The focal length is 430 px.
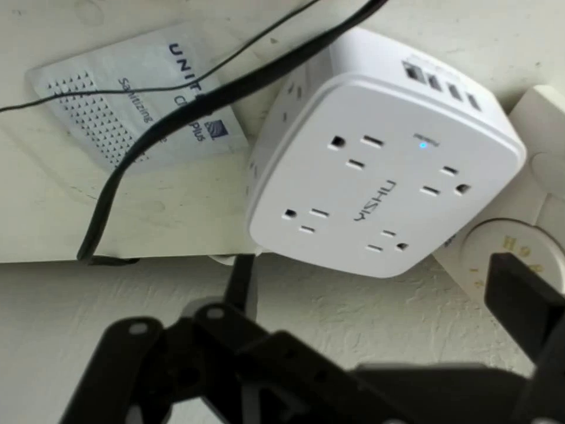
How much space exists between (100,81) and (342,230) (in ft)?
0.414

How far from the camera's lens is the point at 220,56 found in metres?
0.183

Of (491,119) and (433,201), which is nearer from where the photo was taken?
(491,119)

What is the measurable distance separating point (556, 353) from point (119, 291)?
291 mm

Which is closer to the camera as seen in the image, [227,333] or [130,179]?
[227,333]

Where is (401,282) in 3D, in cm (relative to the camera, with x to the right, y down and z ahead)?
(8.7, 5.1, 31.3)

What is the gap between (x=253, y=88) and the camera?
0.611 feet

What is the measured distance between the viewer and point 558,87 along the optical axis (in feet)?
0.637

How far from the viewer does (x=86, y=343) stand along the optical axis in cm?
29.8

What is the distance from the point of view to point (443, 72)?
0.175 metres

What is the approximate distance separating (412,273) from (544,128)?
0.522ft

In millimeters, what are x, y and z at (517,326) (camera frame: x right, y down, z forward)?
(75, 37, 136)

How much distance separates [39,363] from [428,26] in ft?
1.001

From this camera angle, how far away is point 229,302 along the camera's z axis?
0.409 feet

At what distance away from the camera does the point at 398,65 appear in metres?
0.160

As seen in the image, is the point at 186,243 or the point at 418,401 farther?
the point at 186,243

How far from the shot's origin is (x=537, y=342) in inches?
5.00

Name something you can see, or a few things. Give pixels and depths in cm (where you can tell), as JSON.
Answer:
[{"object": "sachet", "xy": [138, 100], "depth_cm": 19.5}, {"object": "black cable", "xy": [191, 111]}]
